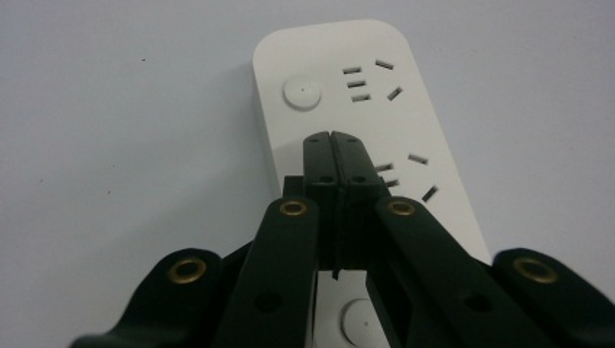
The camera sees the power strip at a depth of 12.7 cm.
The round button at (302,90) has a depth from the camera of 12.2 cm.
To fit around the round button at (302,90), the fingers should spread 1.4 cm.
